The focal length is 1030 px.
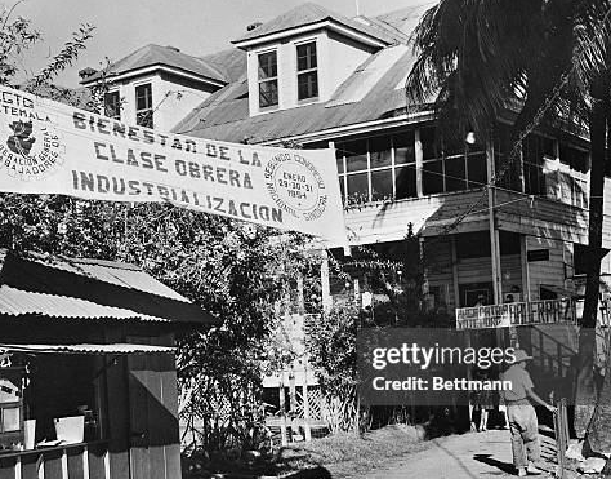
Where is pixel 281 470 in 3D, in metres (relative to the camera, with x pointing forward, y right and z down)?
(16.24, -0.38, 3.65)

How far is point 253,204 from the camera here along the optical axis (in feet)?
35.5

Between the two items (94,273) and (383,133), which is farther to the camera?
(383,133)

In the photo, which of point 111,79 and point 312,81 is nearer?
point 111,79

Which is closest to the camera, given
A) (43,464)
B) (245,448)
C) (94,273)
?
(43,464)

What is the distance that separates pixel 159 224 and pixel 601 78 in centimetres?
861

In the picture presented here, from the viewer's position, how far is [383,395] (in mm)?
21168

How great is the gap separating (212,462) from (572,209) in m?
16.2

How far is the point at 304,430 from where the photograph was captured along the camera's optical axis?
19.7m

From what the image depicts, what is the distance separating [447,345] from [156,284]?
11824 mm

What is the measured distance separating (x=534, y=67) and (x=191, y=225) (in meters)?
7.33

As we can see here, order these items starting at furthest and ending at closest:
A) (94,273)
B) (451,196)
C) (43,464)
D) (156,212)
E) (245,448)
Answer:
(451,196), (245,448), (156,212), (94,273), (43,464)

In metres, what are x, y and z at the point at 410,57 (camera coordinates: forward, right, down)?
(28.92, 2.92, -5.06)

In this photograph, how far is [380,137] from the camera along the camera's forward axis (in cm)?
2642

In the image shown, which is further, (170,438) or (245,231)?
(245,231)

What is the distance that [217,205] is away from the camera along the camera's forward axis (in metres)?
10.4

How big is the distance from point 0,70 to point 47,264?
7.97 ft

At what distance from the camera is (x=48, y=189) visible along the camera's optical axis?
879 cm

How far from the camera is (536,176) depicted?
2756 cm

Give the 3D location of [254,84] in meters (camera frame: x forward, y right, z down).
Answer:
(29.60, -1.46, -4.42)

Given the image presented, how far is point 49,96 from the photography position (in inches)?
470

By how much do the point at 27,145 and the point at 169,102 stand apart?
24195mm

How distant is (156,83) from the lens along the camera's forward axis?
1261 inches
